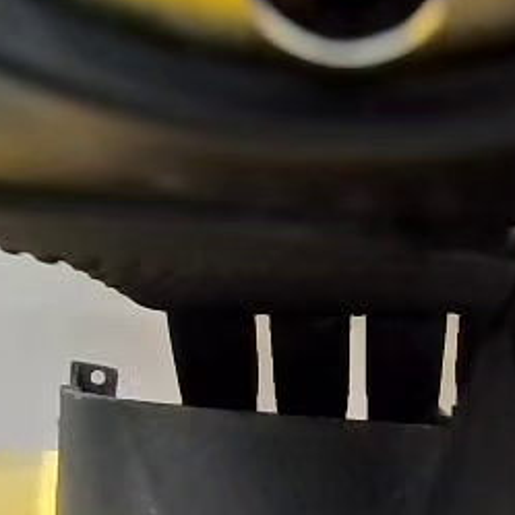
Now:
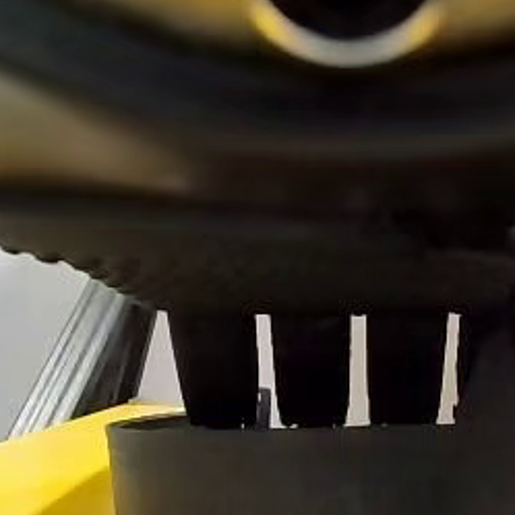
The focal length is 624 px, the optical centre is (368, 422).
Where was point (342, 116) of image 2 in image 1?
on the gripper
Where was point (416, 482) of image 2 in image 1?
on the gripper
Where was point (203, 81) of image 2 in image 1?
on the gripper
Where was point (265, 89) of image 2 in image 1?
on the gripper
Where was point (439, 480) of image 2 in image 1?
on the gripper
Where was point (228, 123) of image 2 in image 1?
on the gripper
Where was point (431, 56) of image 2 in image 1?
on the gripper
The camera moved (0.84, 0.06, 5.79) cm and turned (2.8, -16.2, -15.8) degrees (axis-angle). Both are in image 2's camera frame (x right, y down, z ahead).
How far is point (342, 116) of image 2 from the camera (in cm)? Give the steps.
In image 1: it moves with the camera, so can't triangulate
Depth ≈ 4.8 cm
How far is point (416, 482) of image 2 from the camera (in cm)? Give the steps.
In image 1: it moves with the camera, so can't triangulate
Depth ≈ 7.4 cm
